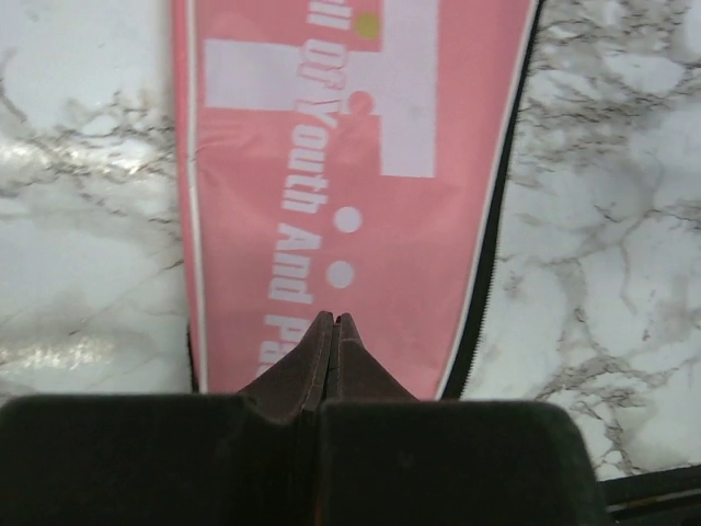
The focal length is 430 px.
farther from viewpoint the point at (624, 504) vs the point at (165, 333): the point at (624, 504)
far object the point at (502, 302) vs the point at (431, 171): the point at (502, 302)
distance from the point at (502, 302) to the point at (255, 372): 156mm
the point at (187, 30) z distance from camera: 178mm
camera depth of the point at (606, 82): 276mm
